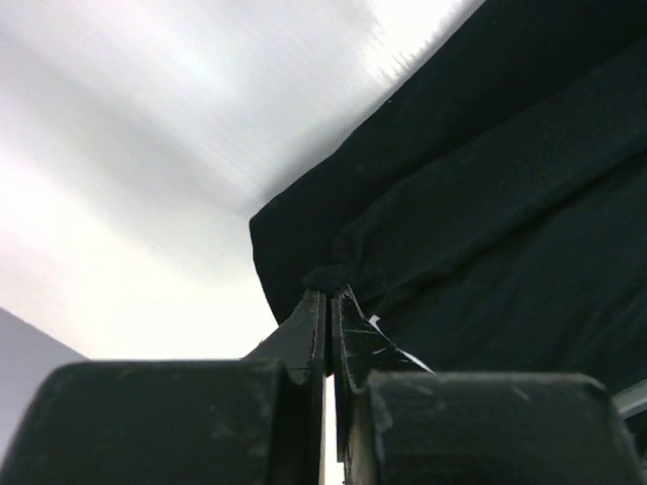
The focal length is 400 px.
**Question:** Find the real distance, not the image one, between pixel x=233, y=329 and pixel x=610, y=317.
**Answer:** Approximately 23.0 cm

**Question:** Looking at this photo, what's the depth of pixel x=284, y=86?
**Answer:** Approximately 17.2 cm

**Question:** From the camera's point of view, which is nearer: pixel x=103, y=228 or pixel x=357, y=28?
**Answer:** Pixel x=357, y=28

**Question:** What distance is there between pixel x=284, y=86 and pixel x=357, y=28?
**Answer:** Approximately 3.8 cm

